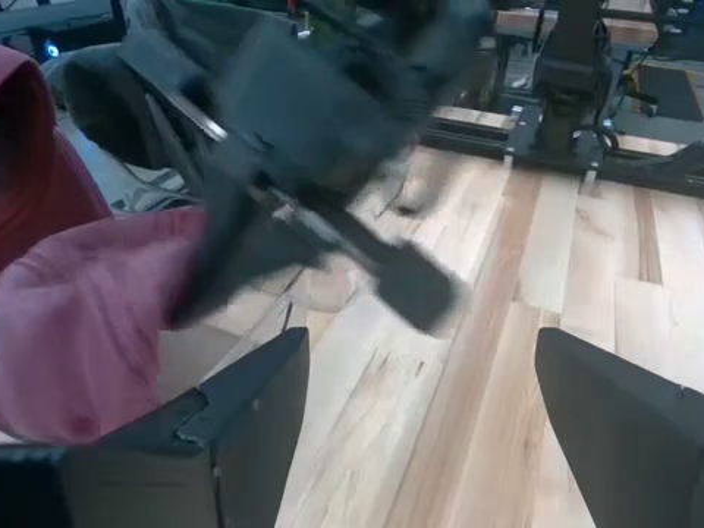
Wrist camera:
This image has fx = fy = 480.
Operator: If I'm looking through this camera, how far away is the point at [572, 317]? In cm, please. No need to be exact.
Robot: I'd say 40 cm.
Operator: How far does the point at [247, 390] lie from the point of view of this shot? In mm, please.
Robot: Looks like 75 mm.
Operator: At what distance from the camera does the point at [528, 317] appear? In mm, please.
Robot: About 400 mm from the camera.
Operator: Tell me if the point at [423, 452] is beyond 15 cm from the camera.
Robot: yep
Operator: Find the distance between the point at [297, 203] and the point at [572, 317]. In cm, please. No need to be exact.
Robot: Just about 30 cm.
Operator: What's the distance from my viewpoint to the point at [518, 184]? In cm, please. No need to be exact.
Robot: The depth is 60 cm.
